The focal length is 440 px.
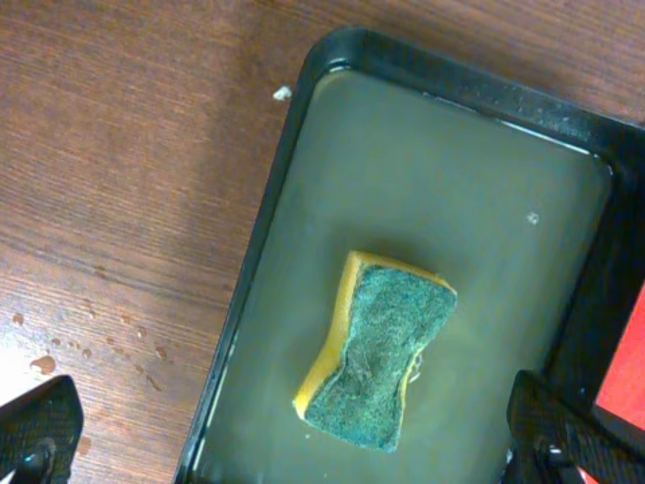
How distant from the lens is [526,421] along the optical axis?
0.091m

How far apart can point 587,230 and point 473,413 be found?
4.82 inches

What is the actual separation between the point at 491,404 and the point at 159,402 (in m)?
0.191

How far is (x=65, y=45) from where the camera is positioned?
220 mm

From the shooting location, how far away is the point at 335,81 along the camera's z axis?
0.230 metres

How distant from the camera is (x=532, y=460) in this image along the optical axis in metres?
0.089

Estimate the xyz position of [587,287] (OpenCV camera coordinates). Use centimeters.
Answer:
(14.5, 2.5, 24.6)

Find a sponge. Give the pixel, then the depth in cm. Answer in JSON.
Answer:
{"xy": [384, 352], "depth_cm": 22.1}

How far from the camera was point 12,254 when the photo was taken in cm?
22.6

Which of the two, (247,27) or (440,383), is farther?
(440,383)

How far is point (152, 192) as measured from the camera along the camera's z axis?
231mm

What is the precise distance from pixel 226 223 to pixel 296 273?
47 mm

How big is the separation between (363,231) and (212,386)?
11.6 cm

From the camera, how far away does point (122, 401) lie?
23.9 cm

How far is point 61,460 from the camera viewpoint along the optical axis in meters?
0.085

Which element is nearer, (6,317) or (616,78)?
(6,317)

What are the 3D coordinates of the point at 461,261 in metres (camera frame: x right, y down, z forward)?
(0.077, 0.011, 0.247)
